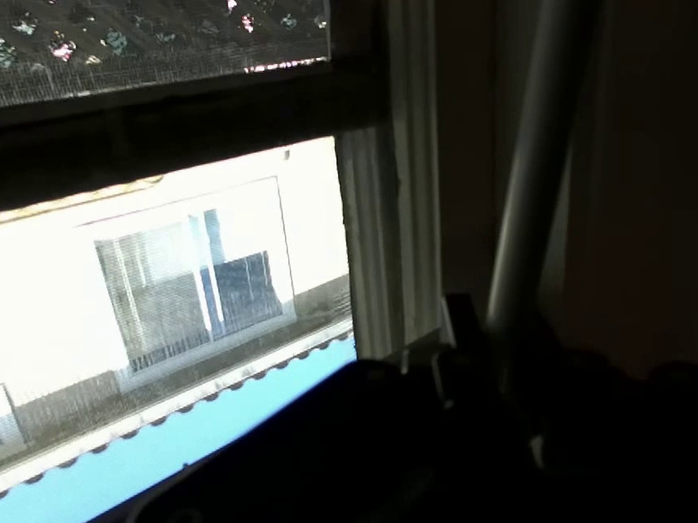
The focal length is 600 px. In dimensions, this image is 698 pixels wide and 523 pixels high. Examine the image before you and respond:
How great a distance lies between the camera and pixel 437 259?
0.960 feet

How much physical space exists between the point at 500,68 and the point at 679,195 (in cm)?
12.1

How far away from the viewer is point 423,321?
0.31 m

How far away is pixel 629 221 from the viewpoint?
293 mm

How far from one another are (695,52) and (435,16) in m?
0.13

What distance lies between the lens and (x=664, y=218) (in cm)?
30.7

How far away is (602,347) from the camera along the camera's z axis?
31.0cm

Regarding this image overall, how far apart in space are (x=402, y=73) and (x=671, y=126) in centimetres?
13.7

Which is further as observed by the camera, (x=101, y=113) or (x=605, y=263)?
(x=605, y=263)

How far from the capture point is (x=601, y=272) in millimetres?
292

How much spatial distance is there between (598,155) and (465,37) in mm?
80

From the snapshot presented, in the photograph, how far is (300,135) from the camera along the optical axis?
0.26 metres

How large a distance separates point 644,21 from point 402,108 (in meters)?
0.11

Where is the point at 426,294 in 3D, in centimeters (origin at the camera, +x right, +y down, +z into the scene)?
(3.9, 1.7, 30.2)

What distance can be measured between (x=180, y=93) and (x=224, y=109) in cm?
1.7

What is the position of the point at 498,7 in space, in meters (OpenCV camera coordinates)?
(0.067, -0.113, 0.267)

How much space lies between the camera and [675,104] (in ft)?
0.93

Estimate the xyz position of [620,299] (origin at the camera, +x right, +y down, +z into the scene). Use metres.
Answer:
(0.141, 0.020, 0.306)

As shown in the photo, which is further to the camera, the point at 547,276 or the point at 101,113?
the point at 547,276

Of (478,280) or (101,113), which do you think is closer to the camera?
(101,113)

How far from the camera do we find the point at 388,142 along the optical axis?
0.942 feet
